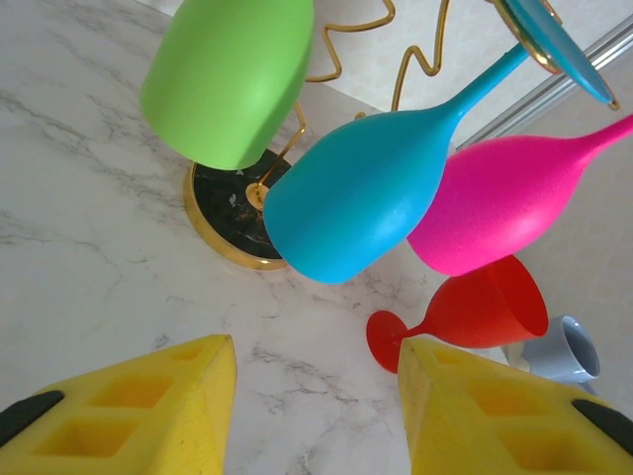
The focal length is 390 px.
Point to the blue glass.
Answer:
[351,203]

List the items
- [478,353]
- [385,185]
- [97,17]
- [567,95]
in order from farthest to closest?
1. [567,95]
2. [478,353]
3. [97,17]
4. [385,185]

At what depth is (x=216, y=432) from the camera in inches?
3.14

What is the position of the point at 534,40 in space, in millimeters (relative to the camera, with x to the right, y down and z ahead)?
(75, -67, 131)

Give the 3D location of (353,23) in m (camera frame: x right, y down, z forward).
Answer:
(0.056, -0.310, 0.561)

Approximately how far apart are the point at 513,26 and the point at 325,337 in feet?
1.091

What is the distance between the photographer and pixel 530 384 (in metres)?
0.068

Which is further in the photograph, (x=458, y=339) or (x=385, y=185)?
(x=458, y=339)

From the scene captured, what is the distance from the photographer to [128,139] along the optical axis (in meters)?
0.379

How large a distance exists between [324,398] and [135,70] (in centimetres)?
40.3

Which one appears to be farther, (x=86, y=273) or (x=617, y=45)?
(x=617, y=45)

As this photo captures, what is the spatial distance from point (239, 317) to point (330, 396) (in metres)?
0.118

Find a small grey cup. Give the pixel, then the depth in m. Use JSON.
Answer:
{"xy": [566, 346], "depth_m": 0.512}

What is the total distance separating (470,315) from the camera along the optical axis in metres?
0.347

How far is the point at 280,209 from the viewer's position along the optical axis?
230 millimetres

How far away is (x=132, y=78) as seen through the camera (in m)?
0.418

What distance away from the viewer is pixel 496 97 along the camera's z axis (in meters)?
0.764

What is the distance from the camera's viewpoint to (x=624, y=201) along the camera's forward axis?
2.117 feet

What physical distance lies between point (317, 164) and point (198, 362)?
15.3cm
